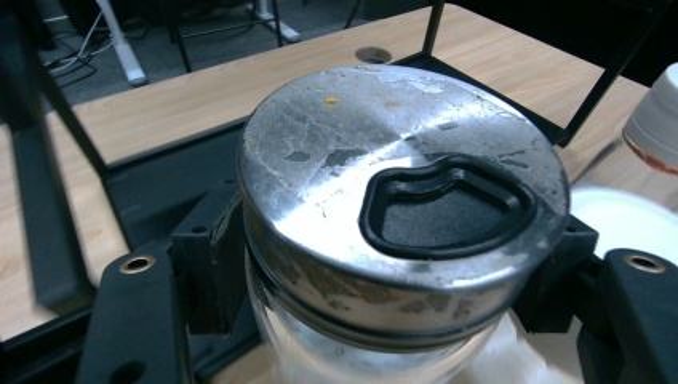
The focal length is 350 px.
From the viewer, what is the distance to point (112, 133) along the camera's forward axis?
0.31m

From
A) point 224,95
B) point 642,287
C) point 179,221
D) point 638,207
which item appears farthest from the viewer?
point 224,95

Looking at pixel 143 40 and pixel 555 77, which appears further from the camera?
pixel 143 40

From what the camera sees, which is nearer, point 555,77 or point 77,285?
point 77,285

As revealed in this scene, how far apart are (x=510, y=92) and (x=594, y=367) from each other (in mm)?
416

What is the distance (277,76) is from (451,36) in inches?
11.54

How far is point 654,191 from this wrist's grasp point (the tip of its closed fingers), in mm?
176

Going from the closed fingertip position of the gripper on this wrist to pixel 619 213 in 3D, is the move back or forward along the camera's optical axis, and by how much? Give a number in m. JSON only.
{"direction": "forward", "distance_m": 0.070}

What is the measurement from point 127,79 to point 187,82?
1608 millimetres

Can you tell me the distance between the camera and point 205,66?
176.9 cm

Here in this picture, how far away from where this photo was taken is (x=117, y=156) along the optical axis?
0.29 metres

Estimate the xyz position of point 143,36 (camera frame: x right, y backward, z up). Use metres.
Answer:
(-1.149, -2.019, 0.919)

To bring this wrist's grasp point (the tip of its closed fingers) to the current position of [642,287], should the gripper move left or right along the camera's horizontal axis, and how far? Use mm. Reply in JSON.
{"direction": "right", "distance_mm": 46}

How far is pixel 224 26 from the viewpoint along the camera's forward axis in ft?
6.92

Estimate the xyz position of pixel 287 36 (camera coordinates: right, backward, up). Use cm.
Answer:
(-30.1, -200.1, 90.6)

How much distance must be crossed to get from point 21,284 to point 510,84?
1.645 feet

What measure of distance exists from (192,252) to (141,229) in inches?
7.65

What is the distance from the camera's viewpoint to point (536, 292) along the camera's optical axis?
78mm

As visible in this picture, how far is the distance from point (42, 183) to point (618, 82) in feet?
1.99

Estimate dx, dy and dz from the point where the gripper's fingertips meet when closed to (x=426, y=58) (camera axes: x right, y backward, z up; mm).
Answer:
(102, -331, 174)

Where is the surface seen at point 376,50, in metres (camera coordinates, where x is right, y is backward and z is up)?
(0.052, -0.478, 0.196)

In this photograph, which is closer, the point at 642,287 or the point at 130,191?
the point at 642,287

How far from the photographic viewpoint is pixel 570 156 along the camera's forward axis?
340mm

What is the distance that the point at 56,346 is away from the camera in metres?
0.07

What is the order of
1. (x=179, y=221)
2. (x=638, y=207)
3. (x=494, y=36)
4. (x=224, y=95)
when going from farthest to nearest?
(x=494, y=36) > (x=224, y=95) > (x=179, y=221) > (x=638, y=207)

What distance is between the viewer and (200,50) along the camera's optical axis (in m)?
1.89

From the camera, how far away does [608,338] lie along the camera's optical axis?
0.07m
